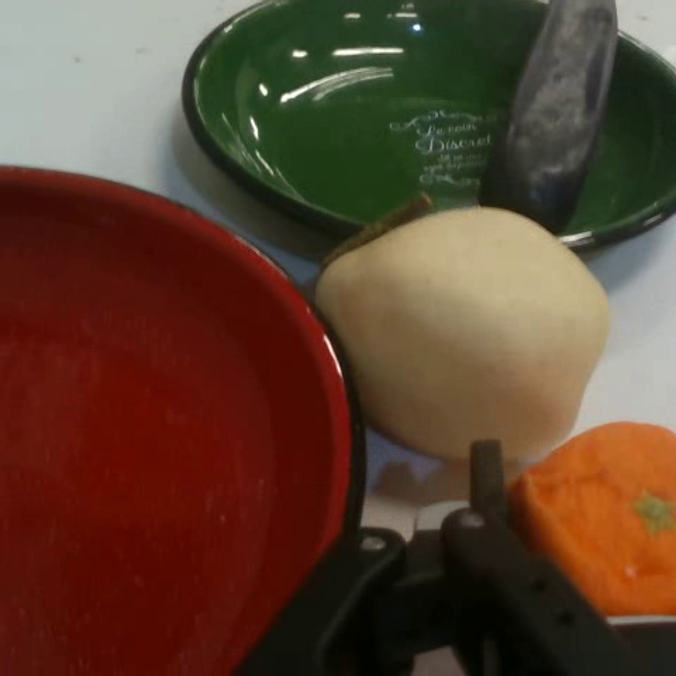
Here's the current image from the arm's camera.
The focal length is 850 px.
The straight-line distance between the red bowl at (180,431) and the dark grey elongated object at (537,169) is 165mm.
